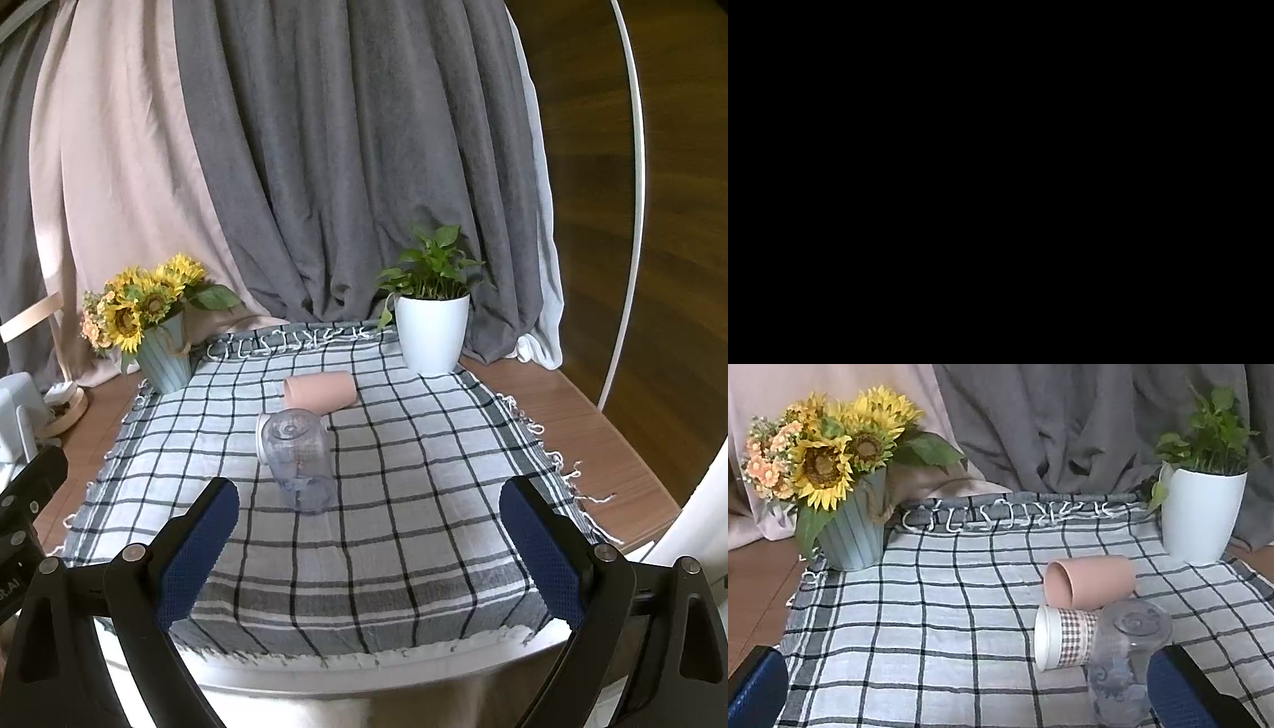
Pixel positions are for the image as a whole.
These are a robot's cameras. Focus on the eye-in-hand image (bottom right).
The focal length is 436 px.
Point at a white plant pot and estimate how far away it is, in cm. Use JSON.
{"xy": [1203, 515], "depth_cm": 59.0}
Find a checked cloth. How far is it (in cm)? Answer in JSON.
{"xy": [943, 712], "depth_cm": 41.5}
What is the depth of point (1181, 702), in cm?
8.8
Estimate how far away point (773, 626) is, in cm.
56.1
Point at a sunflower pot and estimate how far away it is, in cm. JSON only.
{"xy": [853, 535], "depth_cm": 65.5}
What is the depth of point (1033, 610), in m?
0.568
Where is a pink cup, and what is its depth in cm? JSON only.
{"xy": [1089, 580], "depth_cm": 52.1}
